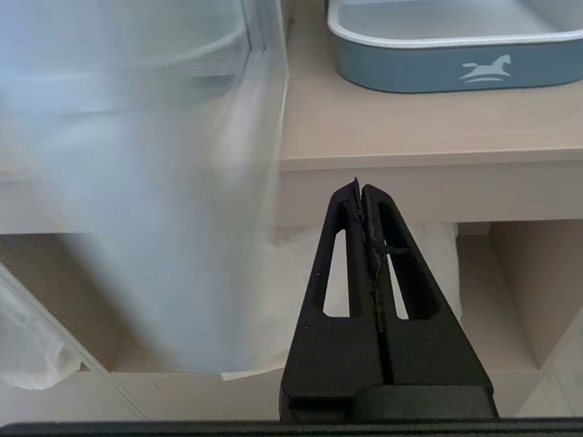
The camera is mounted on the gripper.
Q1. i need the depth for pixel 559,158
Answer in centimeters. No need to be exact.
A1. It's 36 cm away.

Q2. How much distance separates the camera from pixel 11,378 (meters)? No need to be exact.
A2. About 0.82 m from the camera.

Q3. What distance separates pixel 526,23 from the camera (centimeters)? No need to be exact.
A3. The camera is 56 cm from pixel 526,23.

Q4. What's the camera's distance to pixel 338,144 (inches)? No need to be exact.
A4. Its depth is about 16 in.

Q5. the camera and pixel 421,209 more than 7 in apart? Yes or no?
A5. Yes

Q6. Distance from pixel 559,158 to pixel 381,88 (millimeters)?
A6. roughly 206 mm

